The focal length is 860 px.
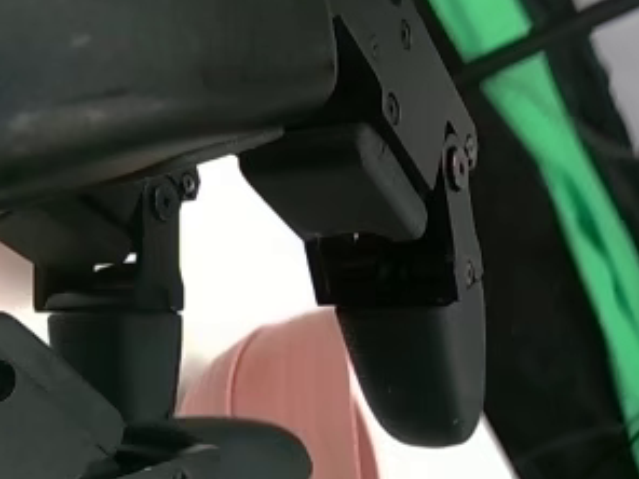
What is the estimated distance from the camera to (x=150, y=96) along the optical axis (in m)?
0.075

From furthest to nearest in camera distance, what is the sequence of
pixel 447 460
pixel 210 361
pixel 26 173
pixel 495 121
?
pixel 495 121 → pixel 447 460 → pixel 210 361 → pixel 26 173

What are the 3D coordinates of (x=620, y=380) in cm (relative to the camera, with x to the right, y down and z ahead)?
(34.4, 16.1, 95.3)

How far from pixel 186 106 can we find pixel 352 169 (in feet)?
0.147

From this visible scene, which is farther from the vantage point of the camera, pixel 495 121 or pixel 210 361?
pixel 495 121

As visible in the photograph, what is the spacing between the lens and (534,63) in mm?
924

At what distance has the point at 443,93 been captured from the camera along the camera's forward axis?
138 millimetres

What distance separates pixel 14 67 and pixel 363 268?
81 millimetres

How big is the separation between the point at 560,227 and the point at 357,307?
80.0cm

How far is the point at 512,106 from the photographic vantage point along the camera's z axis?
34.35 inches

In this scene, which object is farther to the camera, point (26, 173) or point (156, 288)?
point (156, 288)

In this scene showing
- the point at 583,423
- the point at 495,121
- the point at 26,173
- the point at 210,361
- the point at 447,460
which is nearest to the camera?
the point at 26,173

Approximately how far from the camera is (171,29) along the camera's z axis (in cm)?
7.7

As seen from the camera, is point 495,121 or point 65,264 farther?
point 495,121

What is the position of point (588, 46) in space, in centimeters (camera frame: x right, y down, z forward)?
(38.0, -27.1, 122.2)

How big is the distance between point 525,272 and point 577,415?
19.6cm

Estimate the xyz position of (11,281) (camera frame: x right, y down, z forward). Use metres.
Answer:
(-0.118, 0.017, 0.332)

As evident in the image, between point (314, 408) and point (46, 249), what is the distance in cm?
20.8

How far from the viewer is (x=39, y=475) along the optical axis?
9.1cm

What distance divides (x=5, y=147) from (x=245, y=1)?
0.030 metres

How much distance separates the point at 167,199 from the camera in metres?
0.149

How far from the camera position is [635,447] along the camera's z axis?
983 mm

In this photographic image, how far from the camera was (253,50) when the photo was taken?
0.278 ft
